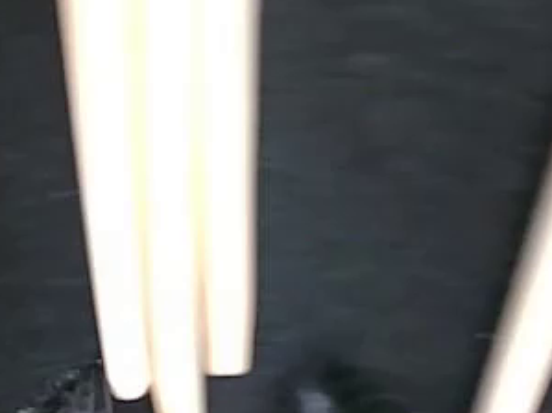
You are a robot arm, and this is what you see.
Question: What distance separates the surface at (427, 351) from the camera?
Answer: 0.118 metres

Question: distance camera the surface at (344, 294)
Answer: 0.114 metres

Question: Checking: how far is the surface at (122, 222) from my camera right now?
Answer: 0.106 metres

